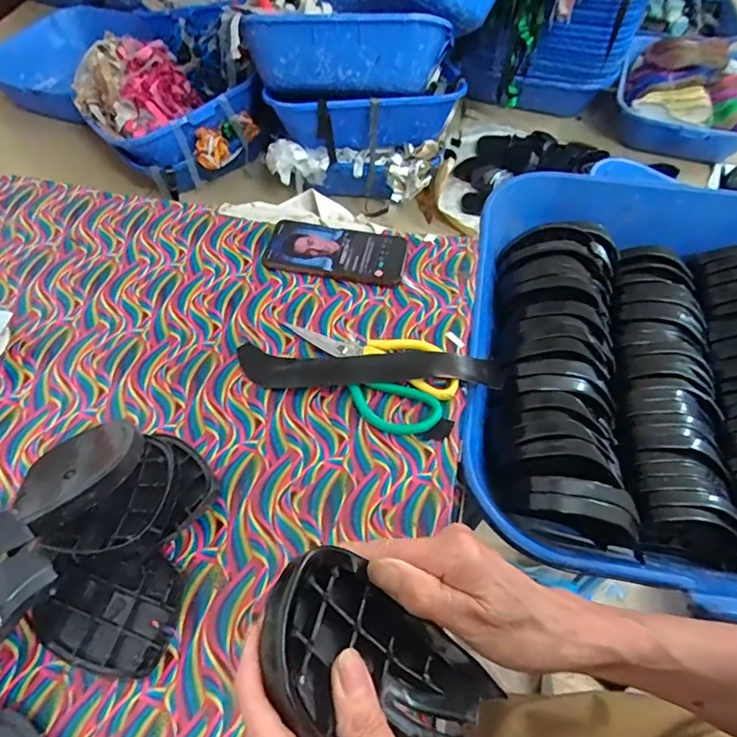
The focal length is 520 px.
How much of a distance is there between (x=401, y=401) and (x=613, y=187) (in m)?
0.56

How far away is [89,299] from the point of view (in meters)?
0.59

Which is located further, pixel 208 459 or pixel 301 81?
pixel 301 81

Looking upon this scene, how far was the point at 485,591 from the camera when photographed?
0.27 metres

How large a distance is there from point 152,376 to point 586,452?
0.44 metres

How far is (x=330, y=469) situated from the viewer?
468 millimetres

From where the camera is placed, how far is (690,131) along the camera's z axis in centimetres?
203.7

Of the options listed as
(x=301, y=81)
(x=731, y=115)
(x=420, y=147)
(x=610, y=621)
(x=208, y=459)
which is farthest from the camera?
(x=731, y=115)

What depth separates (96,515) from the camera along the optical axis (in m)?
0.40

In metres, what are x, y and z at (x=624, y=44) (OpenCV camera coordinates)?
(1.092, -1.378, 2.201)

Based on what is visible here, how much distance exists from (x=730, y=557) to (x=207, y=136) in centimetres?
169.5

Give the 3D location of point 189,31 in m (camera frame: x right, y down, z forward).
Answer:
(-0.650, -1.224, 1.879)

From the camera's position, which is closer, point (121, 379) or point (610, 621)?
point (610, 621)

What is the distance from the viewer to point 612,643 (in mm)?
290

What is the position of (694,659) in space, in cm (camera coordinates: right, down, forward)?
(19.3, 17.2, 30.5)

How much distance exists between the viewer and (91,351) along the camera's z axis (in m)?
0.54

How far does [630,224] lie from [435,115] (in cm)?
97.9

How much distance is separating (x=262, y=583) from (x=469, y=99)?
2.10m

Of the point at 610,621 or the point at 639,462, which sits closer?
the point at 610,621

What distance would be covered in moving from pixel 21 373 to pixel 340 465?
0.34m

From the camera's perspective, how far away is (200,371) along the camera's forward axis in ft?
1.72

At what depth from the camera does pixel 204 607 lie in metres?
0.40

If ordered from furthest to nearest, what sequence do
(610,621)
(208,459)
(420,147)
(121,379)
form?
(420,147) → (121,379) → (208,459) → (610,621)
